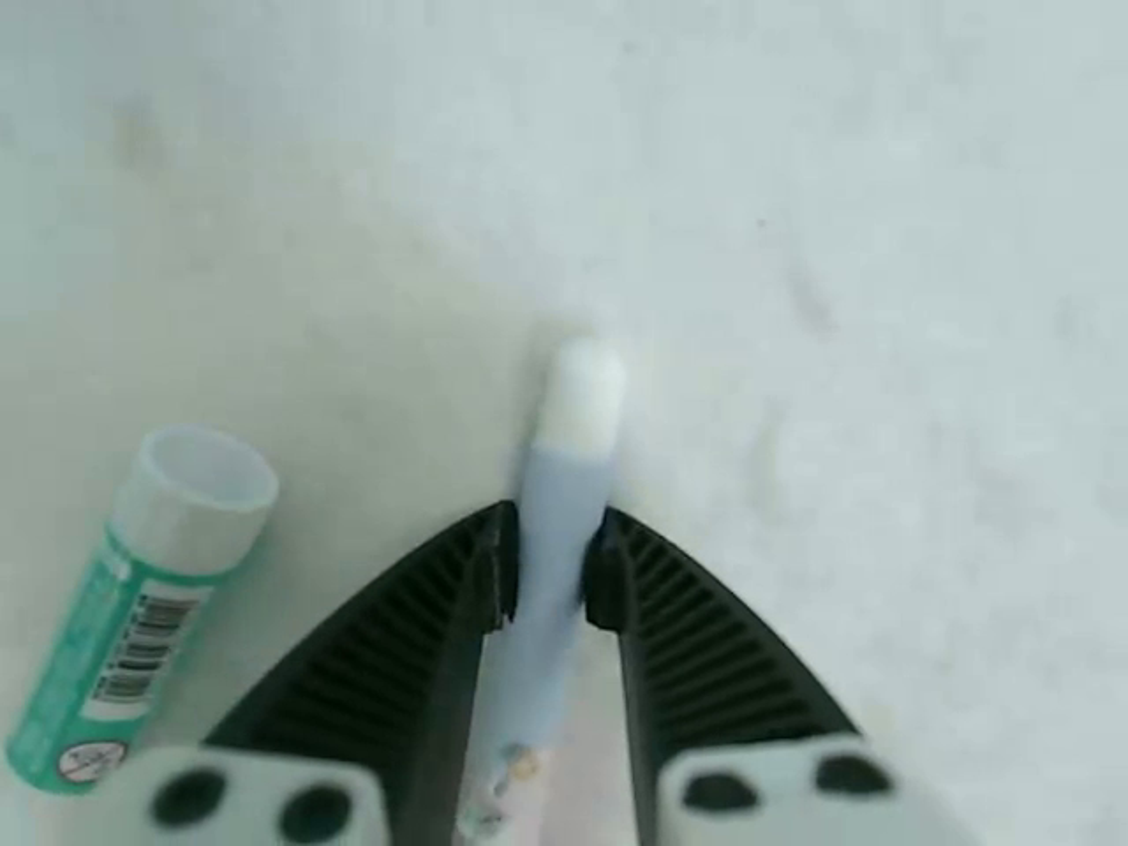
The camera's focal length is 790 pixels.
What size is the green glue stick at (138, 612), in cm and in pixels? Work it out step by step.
Real size ≈ 6.5 cm
Endpoints: (50, 790), (227, 435)
Size in pixels = √((227 − 50)² + (790 − 435)²) = 397 px
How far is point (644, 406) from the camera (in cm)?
12.6
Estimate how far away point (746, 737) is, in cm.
9.2
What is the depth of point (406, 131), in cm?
11.8
